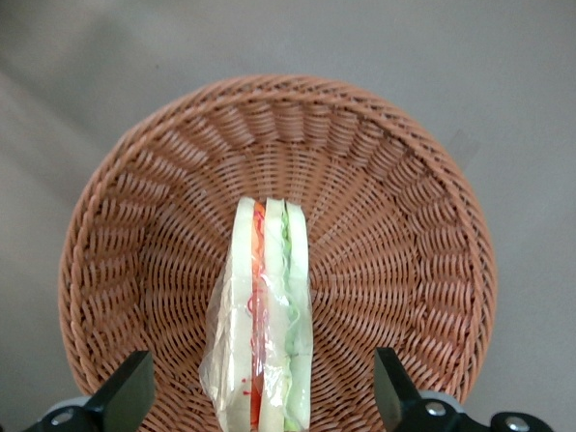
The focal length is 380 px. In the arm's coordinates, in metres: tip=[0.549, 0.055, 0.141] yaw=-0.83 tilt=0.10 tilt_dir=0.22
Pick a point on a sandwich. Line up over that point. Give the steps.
Sandwich: pixel (267, 318)
Spot straight below the gripper: (262, 300)
Error right in the picture ≈ 0.003 m
Error up in the picture ≈ -0.009 m
Picture right, in the arm's axes = (cos(yaw), sin(yaw)) = (cos(-0.83), sin(-0.83)) = (0.675, -0.738)
Picture up, in the arm's axes = (-sin(yaw), cos(yaw)) = (0.738, 0.675)
Move = error right · picture right + error up · picture up = 0.003 · (0.675, -0.738) + (-0.009) · (0.738, 0.675) = (-0.005, -0.008) m
Goal = tip + move = (0.549, 0.055) + (-0.005, -0.008) = (0.544, 0.047) m
Length of the move = √((-0.005)² + (-0.008)²) = 0.009 m
Lined up already (within 0.02 m)? 0.009 < 0.02, so yes
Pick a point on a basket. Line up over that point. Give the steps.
Basket: pixel (393, 203)
Spot straight below the gripper: (262, 300)
Error right in the picture ≈ 0.104 m
Error up in the picture ≈ 0.051 m
Picture right, in the arm's axes = (cos(yaw), sin(yaw)) = (cos(-0.83), sin(-0.83)) = (0.675, -0.738)
Picture up, in the arm's axes = (-sin(yaw), cos(yaw)) = (0.738, 0.675)
Move = error right · picture right + error up · picture up = 0.104 · (0.675, -0.738) + 0.051 · (0.738, 0.675) = (0.108, -0.042) m
Goal = tip + move = (0.549, 0.055) + (0.108, -0.042) = (0.657, 0.013) m
Length of the move = √(0.108² + (-0.042)²) = 0.116 m
Lined up already (within 0.02 m)? 0.116 ≥ 0.02, so no
